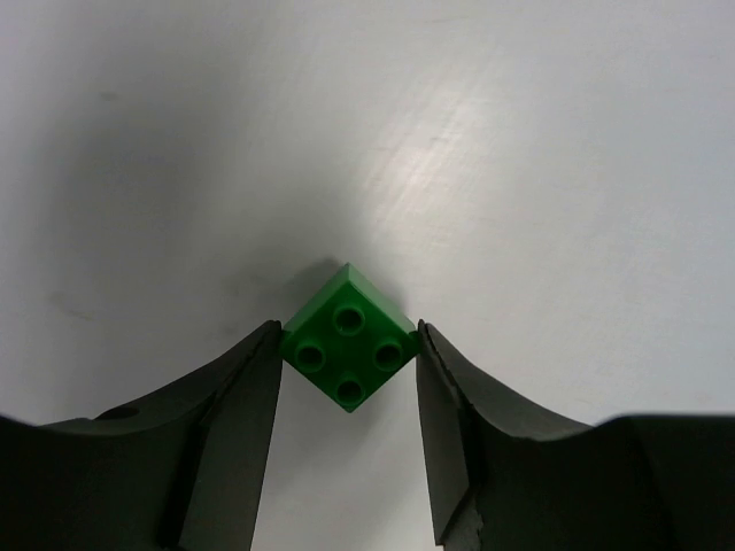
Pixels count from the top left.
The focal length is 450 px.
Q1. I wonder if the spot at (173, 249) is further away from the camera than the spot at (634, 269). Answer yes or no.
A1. no

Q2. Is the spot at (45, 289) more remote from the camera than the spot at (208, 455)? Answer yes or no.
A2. yes

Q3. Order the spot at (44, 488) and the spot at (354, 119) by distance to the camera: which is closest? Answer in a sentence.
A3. That would be the spot at (44, 488).

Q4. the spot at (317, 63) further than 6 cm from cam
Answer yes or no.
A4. yes

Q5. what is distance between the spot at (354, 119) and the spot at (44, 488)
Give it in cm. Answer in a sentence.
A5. It's about 12.4 cm.

